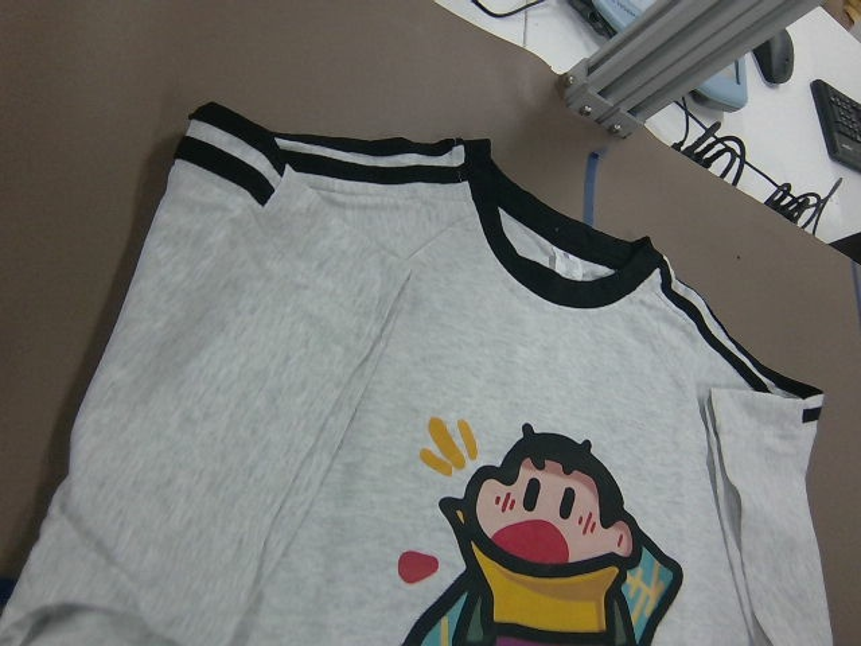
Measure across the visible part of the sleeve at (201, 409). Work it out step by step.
Physical size ≈ 11.2 cm
Endpoints: (97, 370), (332, 458)
Apparent size = √((332 − 97)² + (458 − 370)²) = 251 px
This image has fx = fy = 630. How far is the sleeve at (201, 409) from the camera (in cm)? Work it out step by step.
Distance from the camera = focal length × physical size / apparent size = 630 × 11.2 / 251 = 28.1 cm
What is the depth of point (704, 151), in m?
0.67
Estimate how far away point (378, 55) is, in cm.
40.1
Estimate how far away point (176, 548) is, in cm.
25.8
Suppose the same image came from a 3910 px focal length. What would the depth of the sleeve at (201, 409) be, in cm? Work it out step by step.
Distance from the camera = focal length × physical size / apparent size = 3910 × 11.2 / 251 = 174.5 cm
